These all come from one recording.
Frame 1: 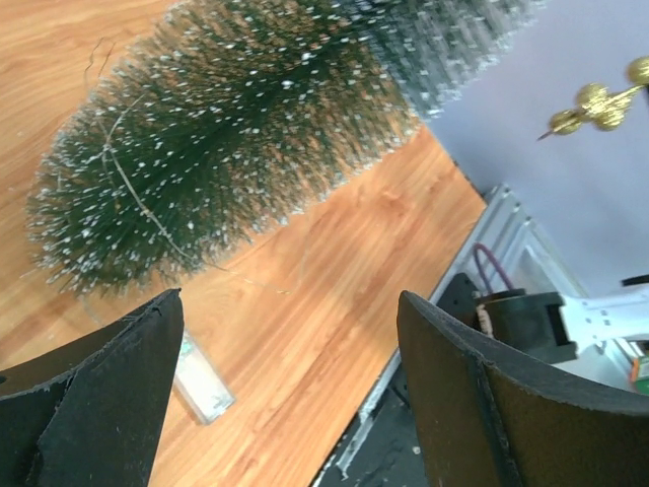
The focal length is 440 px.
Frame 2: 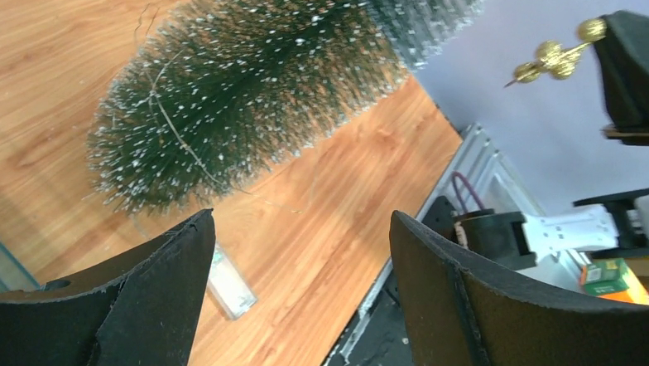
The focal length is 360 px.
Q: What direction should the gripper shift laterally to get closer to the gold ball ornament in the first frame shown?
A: right
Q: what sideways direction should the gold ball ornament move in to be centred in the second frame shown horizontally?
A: left
